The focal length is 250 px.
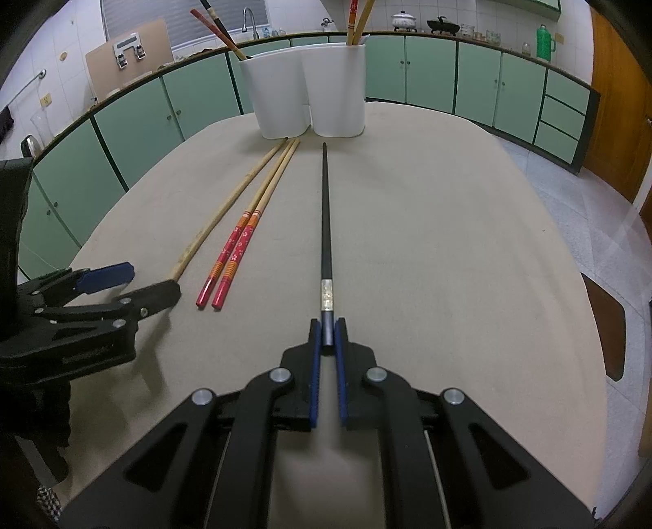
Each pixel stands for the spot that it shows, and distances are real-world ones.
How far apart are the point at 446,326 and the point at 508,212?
13.4 centimetres

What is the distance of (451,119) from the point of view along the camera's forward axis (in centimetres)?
31.7

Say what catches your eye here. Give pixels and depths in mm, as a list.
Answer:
- white holder (313,97): 248 mm
- black chopstick (326,228): 174 mm
- beige table (448,244): 157 mm

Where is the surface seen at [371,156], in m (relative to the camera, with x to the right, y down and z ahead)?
(0.047, -0.117, 0.243)

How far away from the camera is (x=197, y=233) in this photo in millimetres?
194

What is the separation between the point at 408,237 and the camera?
16.5 cm

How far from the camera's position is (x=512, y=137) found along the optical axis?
54.44 inches

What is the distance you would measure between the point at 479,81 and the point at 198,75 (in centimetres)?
196.0

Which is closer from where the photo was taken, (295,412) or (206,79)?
(295,412)

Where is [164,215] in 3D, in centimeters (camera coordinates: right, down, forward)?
(-17.6, -5.5, 22.5)

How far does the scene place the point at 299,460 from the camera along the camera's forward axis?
0.088 metres

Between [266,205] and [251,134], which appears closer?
[266,205]

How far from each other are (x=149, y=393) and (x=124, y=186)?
1475 mm

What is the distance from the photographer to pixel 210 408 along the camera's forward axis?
2.40 inches

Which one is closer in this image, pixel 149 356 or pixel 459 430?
pixel 459 430

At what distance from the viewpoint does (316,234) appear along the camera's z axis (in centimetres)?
17.6

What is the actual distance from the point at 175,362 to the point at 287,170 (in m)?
0.201

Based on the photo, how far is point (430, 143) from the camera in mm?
259
